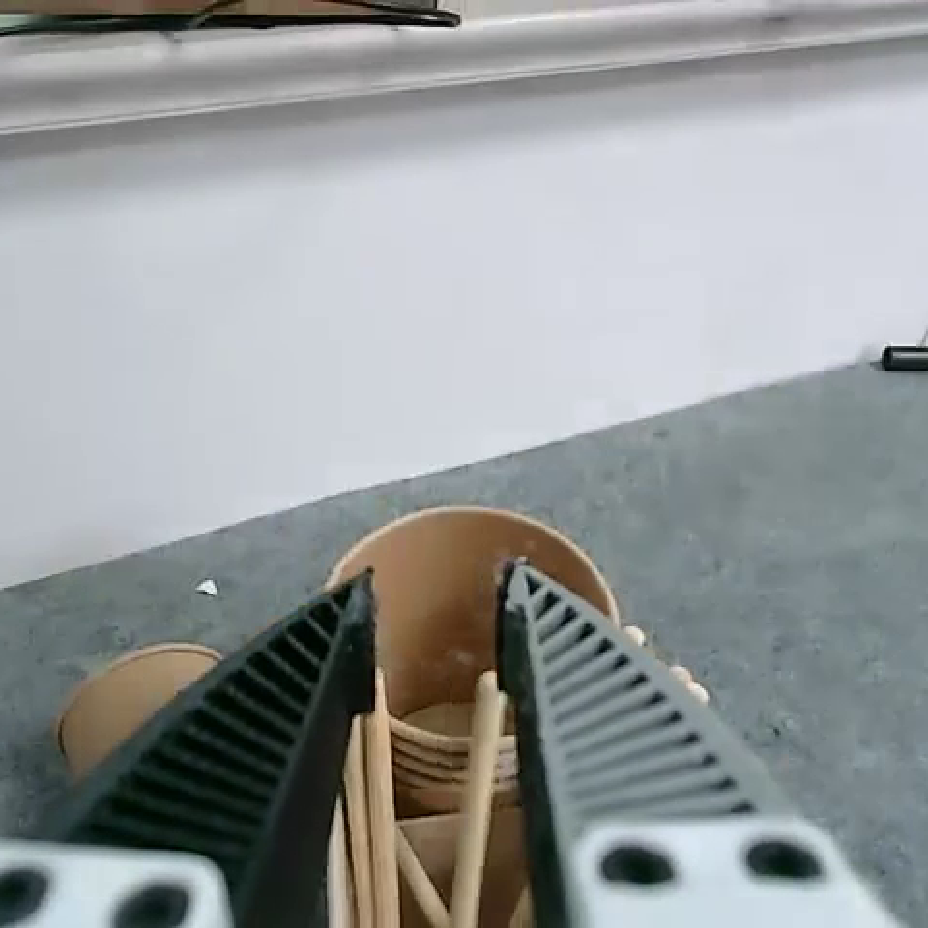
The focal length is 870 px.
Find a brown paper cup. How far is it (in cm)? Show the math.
Location: (115, 700)
Opposite edges: (61, 747), (183, 644)
Apparent span = sqrt((183 - 61)^2 + (747 - 644)^2) = 160 px
Physical span ≈ 6.2 cm
Distance from the camera = focal length * physical span / apparent span = 870 * 6.2 / 160 = 33.7 cm
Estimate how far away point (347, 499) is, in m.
0.533
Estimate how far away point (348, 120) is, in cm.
41.2
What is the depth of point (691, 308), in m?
0.560
